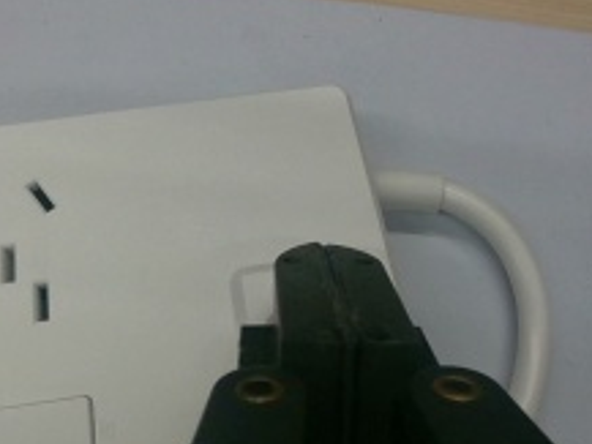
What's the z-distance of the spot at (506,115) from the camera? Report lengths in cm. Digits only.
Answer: 17.2
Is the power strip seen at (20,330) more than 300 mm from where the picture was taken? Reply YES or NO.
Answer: NO
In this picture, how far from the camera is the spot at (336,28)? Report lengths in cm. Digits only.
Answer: 18.2
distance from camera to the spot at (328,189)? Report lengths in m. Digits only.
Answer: 0.129
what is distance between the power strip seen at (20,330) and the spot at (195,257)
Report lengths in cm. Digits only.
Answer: 3.7
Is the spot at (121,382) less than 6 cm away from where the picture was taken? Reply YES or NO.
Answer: NO
